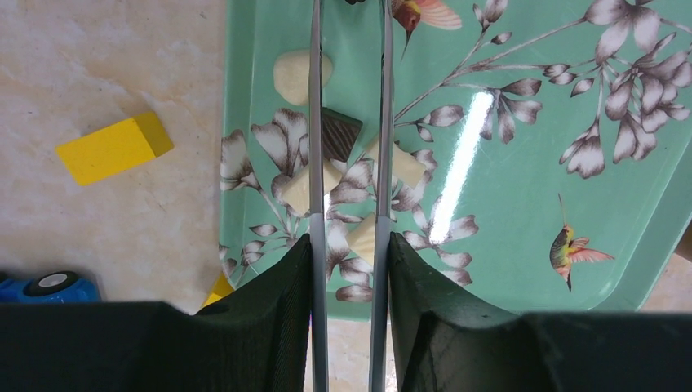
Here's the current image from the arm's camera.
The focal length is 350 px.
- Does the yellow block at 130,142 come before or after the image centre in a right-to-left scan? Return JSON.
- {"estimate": "after"}
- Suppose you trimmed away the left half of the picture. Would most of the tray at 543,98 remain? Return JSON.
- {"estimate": "yes"}
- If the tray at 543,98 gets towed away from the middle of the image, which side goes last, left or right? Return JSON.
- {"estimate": "left"}
